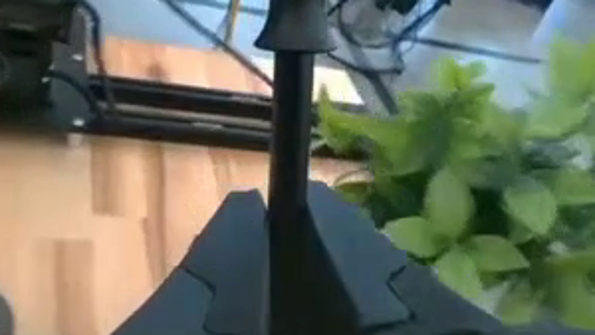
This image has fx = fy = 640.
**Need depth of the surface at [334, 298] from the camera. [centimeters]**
about 7.3 centimeters

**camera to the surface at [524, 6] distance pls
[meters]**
about 4.076 meters

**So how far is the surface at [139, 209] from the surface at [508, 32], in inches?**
about 134.8 inches

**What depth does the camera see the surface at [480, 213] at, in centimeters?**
about 26.5 centimeters

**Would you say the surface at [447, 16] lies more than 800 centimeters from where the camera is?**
no

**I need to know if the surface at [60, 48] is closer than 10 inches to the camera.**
no

